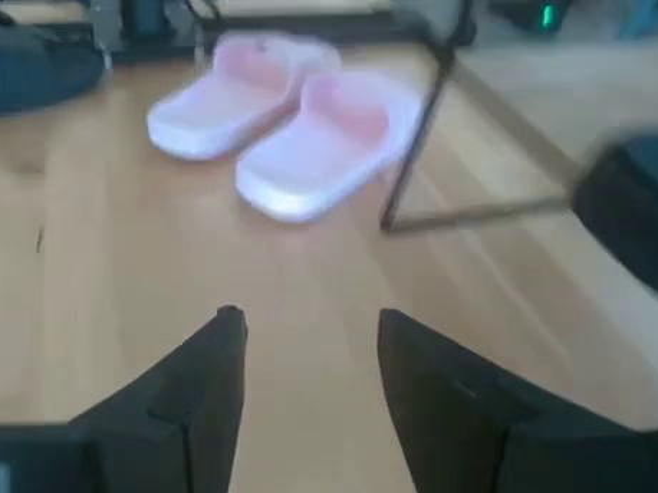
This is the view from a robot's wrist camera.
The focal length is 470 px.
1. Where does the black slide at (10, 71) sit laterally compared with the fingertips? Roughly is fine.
0.25 m to the left.
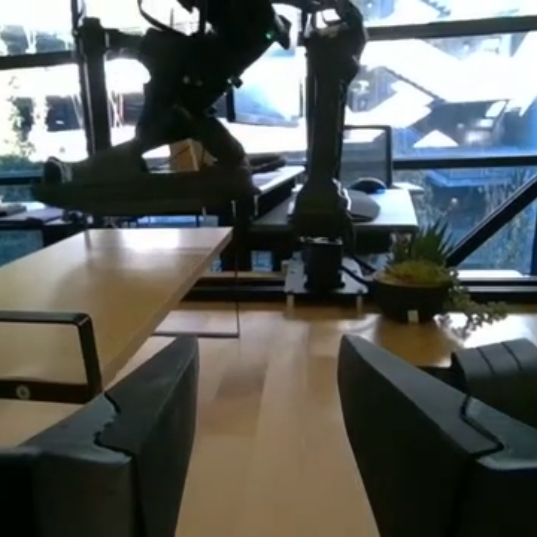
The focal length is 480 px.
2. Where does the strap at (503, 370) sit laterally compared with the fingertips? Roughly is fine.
0.21 m to the right.
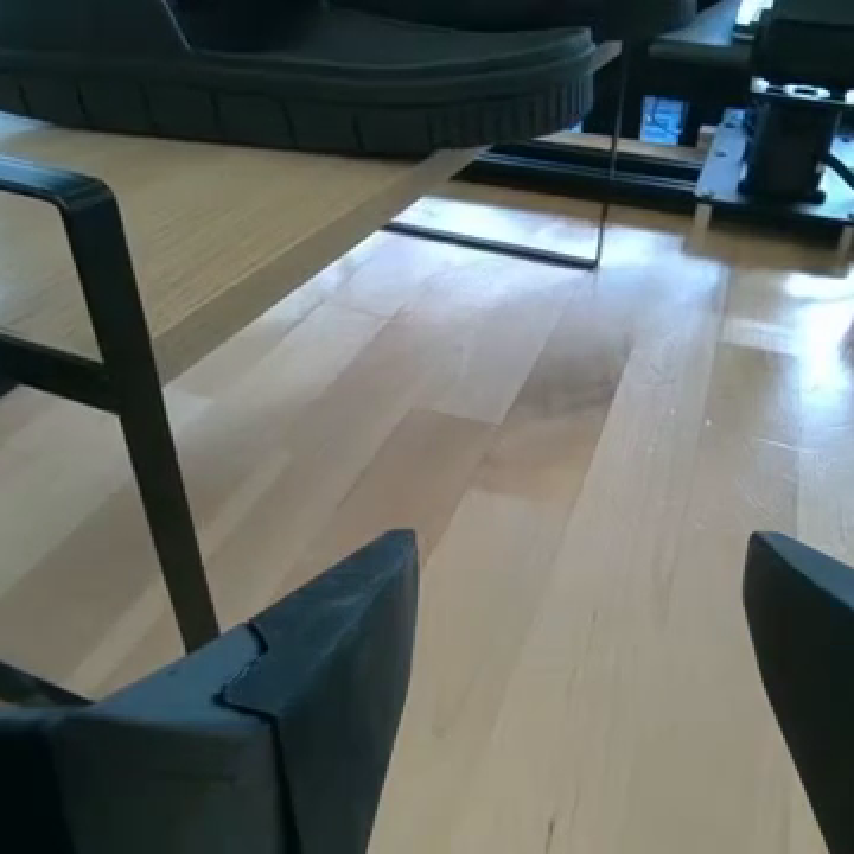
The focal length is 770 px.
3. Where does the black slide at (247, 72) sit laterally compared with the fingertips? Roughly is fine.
0.09 m to the left.
